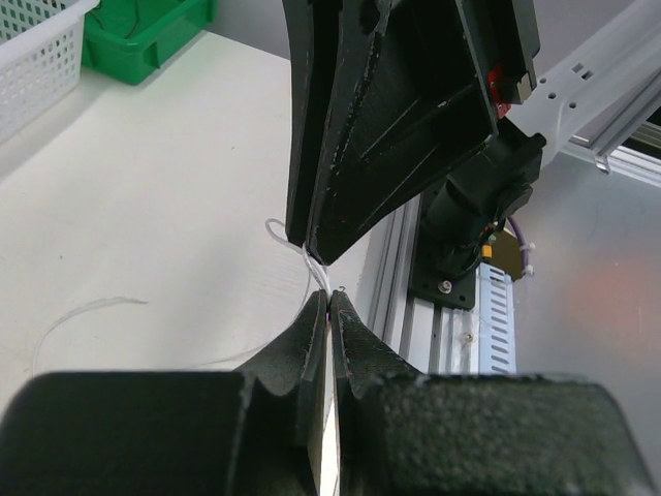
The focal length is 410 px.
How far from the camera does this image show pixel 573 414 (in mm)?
32

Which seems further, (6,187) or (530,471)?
(6,187)

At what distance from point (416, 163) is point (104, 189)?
35.4cm

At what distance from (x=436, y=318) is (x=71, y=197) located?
371mm

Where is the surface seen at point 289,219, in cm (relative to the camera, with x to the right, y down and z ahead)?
(-1.6, -1.3, 15.0)

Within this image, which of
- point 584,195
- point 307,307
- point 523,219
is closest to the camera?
point 307,307

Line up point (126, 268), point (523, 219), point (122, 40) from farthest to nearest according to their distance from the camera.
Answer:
point (523, 219) > point (122, 40) > point (126, 268)

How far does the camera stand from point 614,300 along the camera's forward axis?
0.47 meters

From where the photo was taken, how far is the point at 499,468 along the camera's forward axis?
2.9cm

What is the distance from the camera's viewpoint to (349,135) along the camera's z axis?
5.11 inches

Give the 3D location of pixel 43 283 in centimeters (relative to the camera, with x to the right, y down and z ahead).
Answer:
(-23.7, 2.4, 32.8)

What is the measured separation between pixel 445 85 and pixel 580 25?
0.56m

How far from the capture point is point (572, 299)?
460mm

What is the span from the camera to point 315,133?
14.1cm

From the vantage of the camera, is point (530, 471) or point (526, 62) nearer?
point (530, 471)

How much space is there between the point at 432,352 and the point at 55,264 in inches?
13.40

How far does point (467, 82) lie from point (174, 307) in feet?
0.96

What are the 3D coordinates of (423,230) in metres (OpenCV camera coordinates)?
(0.099, -0.026, 0.443)

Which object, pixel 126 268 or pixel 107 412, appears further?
pixel 126 268

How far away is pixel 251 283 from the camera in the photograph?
0.37 metres

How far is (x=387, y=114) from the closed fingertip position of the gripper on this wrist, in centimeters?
6.8

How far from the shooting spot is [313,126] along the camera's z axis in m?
0.14

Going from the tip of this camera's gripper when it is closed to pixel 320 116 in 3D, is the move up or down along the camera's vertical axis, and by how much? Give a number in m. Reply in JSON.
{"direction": "up", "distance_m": 0.065}

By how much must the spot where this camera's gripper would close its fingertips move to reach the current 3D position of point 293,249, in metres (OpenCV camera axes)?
(-0.037, -0.022, 0.256)

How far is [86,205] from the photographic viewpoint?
38.0 cm

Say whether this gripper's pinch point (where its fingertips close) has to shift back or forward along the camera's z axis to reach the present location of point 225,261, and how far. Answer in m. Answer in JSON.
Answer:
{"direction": "forward", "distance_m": 0.230}

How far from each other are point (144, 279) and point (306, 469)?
0.33 metres
